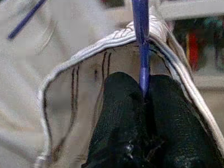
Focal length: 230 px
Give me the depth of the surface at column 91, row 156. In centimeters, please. About 6.4 centimeters.
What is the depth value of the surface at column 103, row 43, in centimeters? About 10.8 centimeters.
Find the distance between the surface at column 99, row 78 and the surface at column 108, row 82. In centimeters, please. About 4.3 centimeters.
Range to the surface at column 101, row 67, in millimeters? About 126 millimeters.
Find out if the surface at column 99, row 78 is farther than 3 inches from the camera Yes.
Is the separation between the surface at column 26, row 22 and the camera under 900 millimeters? Yes.
